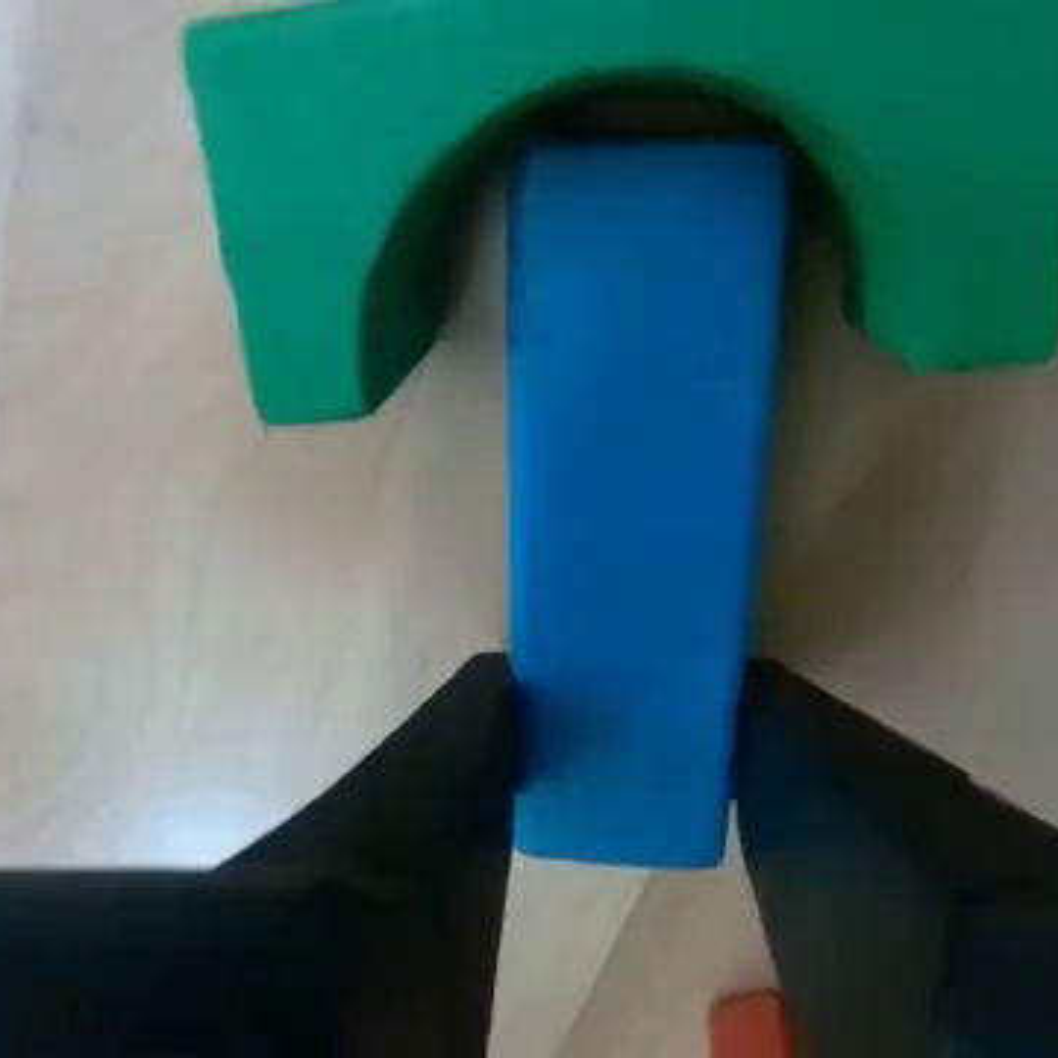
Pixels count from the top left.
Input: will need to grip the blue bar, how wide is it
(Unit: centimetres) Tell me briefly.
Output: It's about 2.3 cm across.
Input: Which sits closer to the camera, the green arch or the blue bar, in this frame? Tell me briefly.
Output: Closer: the green arch
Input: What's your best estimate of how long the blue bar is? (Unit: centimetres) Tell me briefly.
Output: 7.1 cm end to end.
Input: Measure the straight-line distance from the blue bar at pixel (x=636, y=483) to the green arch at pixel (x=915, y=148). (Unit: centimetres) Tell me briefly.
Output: The distance is about 3.6 cm.
